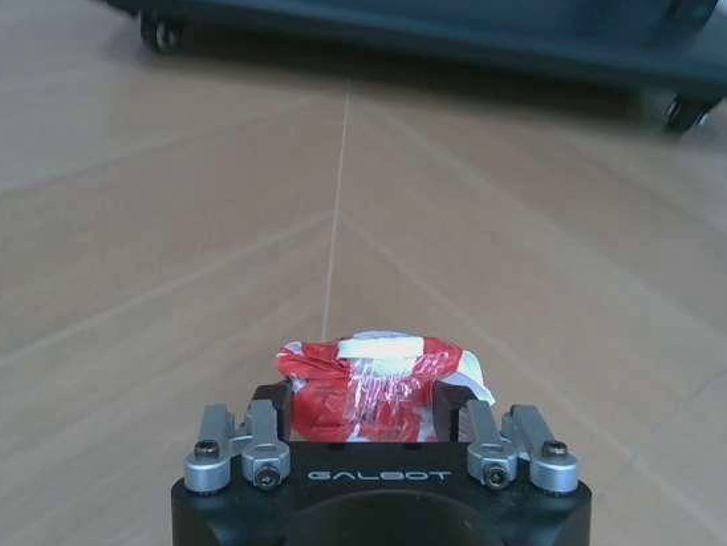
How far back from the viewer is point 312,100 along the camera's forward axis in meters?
0.466

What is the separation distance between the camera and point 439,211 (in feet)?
1.283

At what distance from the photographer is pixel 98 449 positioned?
224 millimetres

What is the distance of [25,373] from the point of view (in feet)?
0.791

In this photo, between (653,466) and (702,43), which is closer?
(653,466)

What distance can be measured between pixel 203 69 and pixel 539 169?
31.3 centimetres

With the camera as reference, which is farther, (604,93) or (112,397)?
(604,93)

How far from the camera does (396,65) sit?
1.746ft

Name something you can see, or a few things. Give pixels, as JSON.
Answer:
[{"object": "wrapper", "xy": [376, 380]}]

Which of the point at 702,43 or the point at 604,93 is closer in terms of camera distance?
the point at 702,43

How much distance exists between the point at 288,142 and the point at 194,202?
10.5 centimetres

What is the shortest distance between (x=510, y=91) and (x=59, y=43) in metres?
0.436

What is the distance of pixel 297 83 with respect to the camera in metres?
0.482

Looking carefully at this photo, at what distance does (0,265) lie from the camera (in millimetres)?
282

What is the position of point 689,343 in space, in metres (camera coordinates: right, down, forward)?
(0.209, 0.045, 0.343)

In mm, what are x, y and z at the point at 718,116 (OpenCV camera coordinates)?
(389, -172, 588)

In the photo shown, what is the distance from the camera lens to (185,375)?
26.0cm

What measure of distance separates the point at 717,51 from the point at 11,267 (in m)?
0.593
